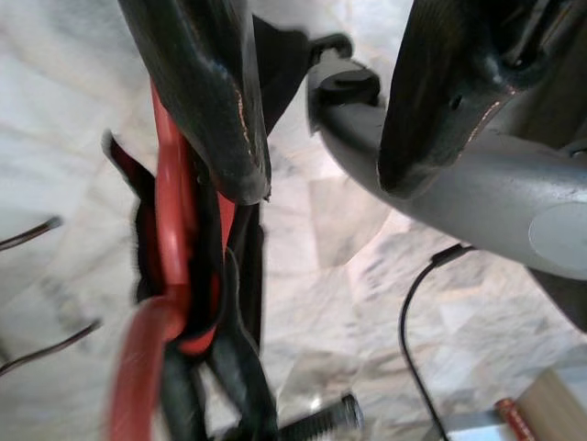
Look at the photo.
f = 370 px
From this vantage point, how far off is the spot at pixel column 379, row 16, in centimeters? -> 71.8 centimeters or so.
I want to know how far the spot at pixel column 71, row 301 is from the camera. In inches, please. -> Roughly 40.8 inches.
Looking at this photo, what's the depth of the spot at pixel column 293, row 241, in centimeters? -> That's 103.9 centimeters.
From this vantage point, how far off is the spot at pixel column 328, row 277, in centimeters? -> The camera is 115.5 centimeters from the spot at pixel column 328, row 277.
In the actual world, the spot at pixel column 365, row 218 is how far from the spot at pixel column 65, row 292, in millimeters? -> Close to 865 millimeters.
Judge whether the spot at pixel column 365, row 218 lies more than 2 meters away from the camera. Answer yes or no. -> no
